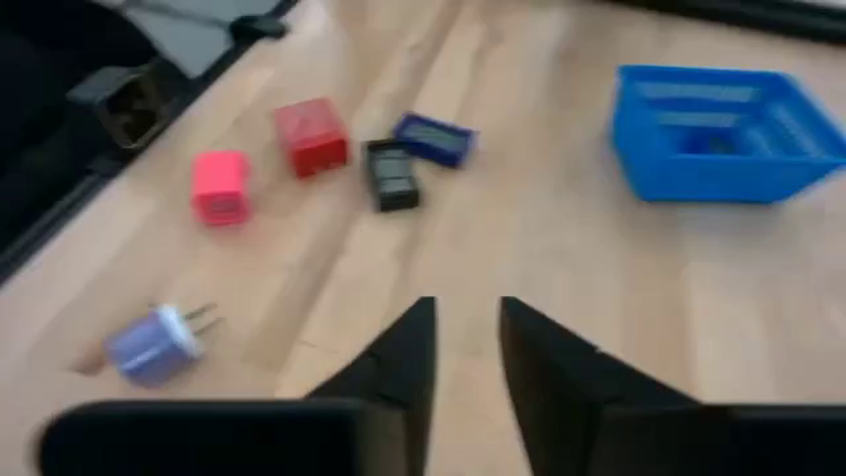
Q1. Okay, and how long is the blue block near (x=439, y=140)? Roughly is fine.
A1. Around 6 cm, longest side.

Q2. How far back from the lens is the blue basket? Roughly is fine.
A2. Looks like 39 cm.

